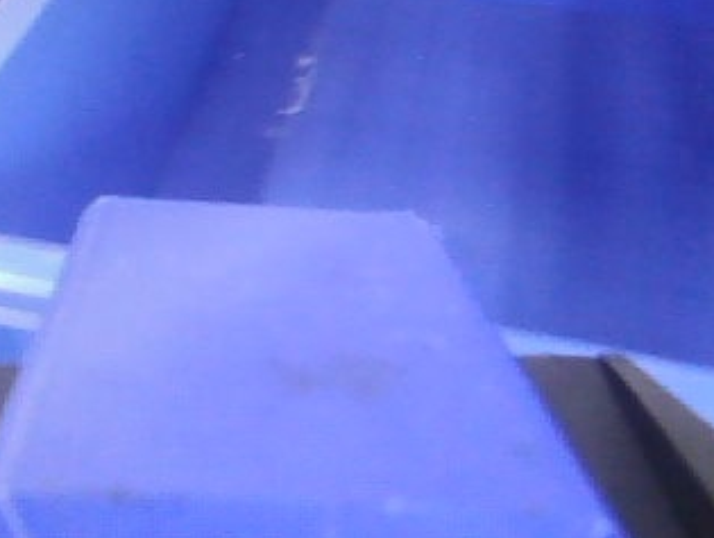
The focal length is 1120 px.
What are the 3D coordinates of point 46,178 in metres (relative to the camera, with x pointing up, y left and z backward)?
(0.031, 0.107, -0.379)

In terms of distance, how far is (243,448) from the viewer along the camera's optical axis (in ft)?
0.241

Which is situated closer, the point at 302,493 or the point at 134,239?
the point at 302,493

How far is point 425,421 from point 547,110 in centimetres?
57.1

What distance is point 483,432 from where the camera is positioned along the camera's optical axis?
0.255ft

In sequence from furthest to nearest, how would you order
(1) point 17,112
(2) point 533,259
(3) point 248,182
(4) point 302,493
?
(3) point 248,182, (2) point 533,259, (1) point 17,112, (4) point 302,493

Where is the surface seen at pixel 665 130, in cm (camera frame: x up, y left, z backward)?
(7.6, -16.7, -62.4)

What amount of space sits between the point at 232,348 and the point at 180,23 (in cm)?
43.7

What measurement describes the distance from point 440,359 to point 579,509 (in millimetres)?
18

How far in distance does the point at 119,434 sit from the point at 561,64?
2.039 feet

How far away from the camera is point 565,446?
77 millimetres

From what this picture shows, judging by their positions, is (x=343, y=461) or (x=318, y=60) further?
(x=318, y=60)

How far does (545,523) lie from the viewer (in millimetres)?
70

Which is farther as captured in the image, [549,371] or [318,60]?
[318,60]

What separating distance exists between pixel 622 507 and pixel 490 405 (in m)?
0.017

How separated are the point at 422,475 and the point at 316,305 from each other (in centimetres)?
2.3

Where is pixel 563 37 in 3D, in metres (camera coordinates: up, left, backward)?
(0.140, -0.125, -0.680)

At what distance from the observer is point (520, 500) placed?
72mm

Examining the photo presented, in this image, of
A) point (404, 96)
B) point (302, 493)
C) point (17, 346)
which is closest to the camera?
point (302, 493)

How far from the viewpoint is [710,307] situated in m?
0.547

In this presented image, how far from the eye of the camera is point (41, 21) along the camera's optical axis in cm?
39.9

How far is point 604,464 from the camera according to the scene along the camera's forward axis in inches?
3.76

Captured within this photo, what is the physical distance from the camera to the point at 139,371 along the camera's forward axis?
8.1 centimetres
